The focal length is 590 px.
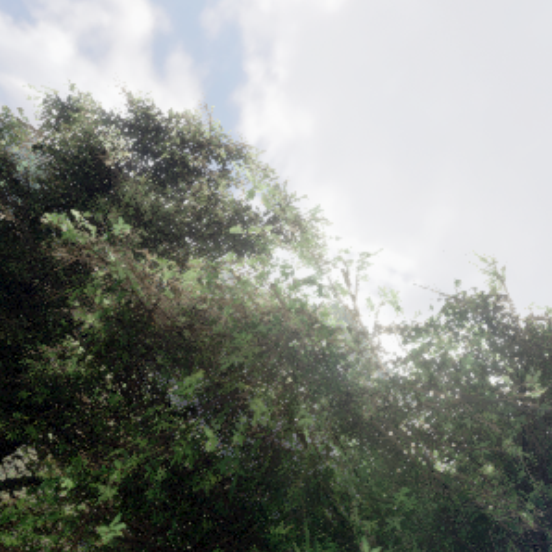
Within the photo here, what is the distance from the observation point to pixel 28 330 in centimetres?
823

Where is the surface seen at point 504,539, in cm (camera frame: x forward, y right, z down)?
(297, 120, 138)

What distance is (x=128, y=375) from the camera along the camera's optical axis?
10.7ft

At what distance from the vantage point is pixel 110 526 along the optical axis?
1.43 meters

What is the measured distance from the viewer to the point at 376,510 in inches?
87.1

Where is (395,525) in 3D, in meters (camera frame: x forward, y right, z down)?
(1.72, 0.36, 0.73)

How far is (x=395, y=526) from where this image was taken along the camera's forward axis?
1881 mm

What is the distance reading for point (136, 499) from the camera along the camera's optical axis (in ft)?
8.10

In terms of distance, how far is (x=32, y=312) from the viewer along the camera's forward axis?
8.72 metres

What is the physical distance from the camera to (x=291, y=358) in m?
2.23

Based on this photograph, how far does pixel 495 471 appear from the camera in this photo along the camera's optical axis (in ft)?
10.3
